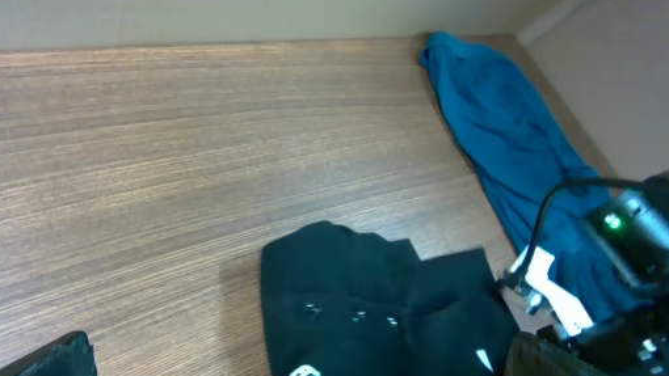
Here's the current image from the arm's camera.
Input: Work out whether the surface at [28, 300] or the surface at [385, 275] is the more distant one.
Output: The surface at [385, 275]
Input: Depth reading at the surface at [185, 85]?
Output: 17.6 inches
Input: Could you check which is nearer to the camera, the surface at [597, 284] or the surface at [627, 232]?
Output: The surface at [627, 232]
Input: Measure the surface at [462, 114] to the surface at [385, 275], straight line.
Output: 13.4 inches
Input: Give me the depth of the surface at [5, 138].
Output: 13.2 inches
Input: Q: distance between the surface at [627, 232] and the surface at [5, 138]?
Output: 19.0 inches
